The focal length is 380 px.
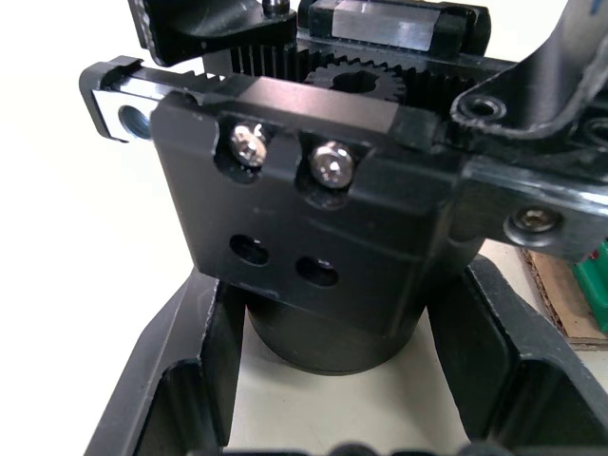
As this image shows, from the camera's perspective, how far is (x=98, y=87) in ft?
0.195

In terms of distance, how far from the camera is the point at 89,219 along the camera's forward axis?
118 mm

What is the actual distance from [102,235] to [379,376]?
0.089 metres

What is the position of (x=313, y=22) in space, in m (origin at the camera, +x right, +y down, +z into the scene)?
(0.002, -0.038, 0.071)

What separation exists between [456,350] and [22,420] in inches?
3.57

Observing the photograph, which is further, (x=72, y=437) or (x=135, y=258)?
(x=135, y=258)

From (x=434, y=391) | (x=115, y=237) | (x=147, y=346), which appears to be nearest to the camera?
(x=147, y=346)

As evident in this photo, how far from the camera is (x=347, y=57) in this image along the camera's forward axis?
0.216 ft

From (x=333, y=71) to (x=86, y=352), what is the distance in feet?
0.276

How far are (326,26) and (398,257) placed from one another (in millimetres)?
48

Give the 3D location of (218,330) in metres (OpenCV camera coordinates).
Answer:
(-0.014, 0.018, 0.063)

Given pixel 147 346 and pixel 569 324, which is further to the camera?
pixel 569 324

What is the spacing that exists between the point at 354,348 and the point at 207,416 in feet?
0.097

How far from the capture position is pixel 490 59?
6.9 cm

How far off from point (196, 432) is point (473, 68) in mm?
77

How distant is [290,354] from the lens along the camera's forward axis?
0.082 meters

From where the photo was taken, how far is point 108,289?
10.1 centimetres

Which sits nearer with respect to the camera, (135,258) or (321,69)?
(321,69)

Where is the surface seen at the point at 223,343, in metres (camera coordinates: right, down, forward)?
(-0.014, 0.021, 0.066)

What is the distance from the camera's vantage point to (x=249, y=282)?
0.060 metres

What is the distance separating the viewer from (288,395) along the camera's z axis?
84 mm

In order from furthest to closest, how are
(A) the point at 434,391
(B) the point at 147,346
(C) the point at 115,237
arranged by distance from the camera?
(C) the point at 115,237
(A) the point at 434,391
(B) the point at 147,346

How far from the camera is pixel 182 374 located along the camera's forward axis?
0.186 ft
